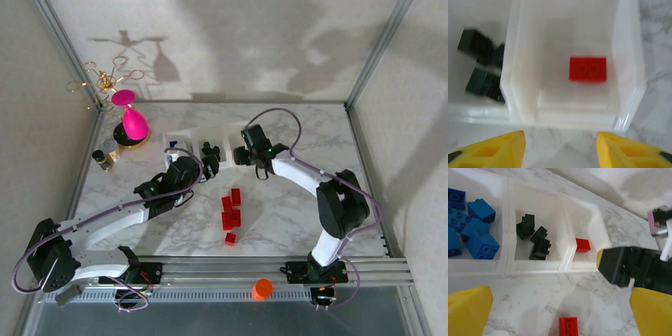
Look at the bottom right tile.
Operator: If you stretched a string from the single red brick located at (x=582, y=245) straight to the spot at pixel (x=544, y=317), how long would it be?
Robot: 0.20 metres
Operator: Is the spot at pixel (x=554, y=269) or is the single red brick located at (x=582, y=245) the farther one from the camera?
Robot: The single red brick located at (x=582, y=245)
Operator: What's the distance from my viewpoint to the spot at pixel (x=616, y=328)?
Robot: 0.34 metres
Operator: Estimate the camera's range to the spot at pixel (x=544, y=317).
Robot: 0.27 metres
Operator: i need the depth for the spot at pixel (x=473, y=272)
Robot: 0.21 metres
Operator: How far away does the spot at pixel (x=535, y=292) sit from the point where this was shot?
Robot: 0.28 metres
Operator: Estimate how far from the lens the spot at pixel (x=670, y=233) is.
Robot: 0.17 metres
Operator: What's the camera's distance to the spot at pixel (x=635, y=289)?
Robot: 0.09 metres
